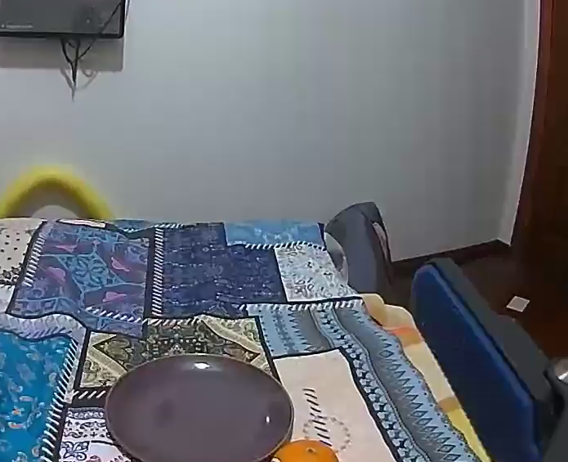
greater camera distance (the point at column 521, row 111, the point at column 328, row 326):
The point at column 521, row 111
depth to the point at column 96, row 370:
0.564 meters
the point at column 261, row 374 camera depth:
0.580 meters
